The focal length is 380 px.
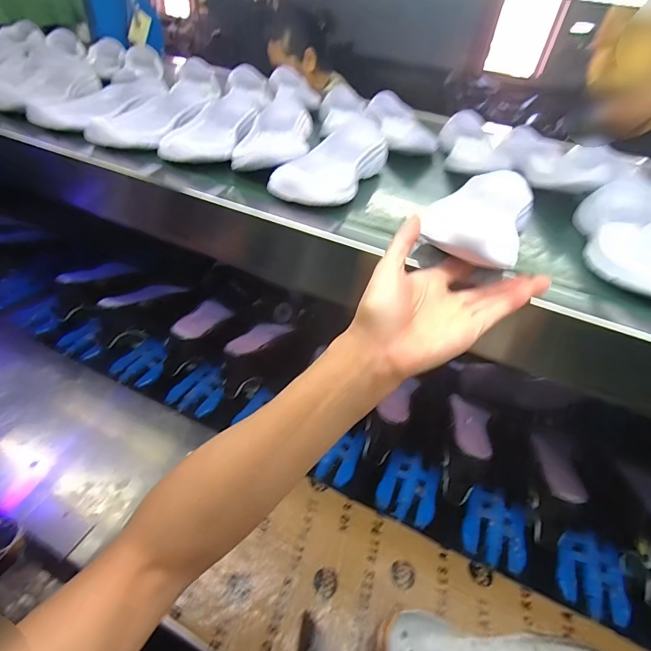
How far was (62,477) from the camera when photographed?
55.7cm

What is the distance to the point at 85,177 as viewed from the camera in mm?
940

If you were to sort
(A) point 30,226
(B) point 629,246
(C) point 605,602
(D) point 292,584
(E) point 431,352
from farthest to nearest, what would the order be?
(A) point 30,226
(C) point 605,602
(D) point 292,584
(B) point 629,246
(E) point 431,352

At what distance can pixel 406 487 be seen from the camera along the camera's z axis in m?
0.633

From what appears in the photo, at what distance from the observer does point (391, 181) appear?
62.6cm

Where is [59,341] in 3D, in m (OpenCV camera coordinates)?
(-0.548, 0.034, 0.785)

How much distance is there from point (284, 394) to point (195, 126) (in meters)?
0.485

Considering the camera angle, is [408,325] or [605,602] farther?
[605,602]

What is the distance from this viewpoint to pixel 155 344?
2.669 ft

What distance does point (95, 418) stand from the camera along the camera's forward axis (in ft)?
2.081

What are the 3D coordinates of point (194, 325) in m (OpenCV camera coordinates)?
(-0.255, 0.001, 0.745)

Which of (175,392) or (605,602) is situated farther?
(175,392)

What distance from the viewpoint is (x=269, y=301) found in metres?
0.870

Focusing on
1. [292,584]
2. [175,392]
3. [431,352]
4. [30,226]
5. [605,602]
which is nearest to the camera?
[431,352]

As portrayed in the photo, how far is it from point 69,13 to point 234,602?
1.443 meters

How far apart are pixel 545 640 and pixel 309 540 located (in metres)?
0.294

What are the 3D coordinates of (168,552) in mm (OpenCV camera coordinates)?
(-109, 158, 265)

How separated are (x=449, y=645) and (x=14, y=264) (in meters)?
1.151

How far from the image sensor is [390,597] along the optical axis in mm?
482

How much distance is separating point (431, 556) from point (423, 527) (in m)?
0.077

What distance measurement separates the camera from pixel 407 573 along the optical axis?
50.3 cm

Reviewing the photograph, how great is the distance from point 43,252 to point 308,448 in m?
1.004
